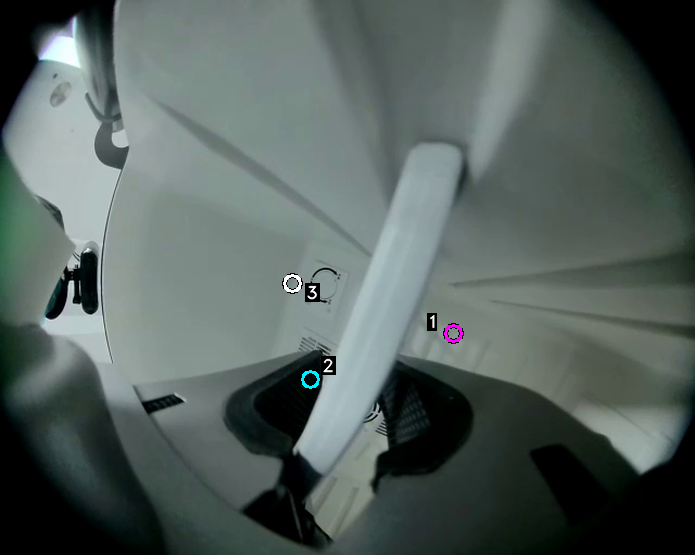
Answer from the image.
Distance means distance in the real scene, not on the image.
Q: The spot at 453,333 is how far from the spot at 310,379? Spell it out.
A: Six inches.
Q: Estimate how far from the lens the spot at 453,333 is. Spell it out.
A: Six inches.
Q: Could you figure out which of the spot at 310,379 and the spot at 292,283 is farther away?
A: The spot at 292,283.
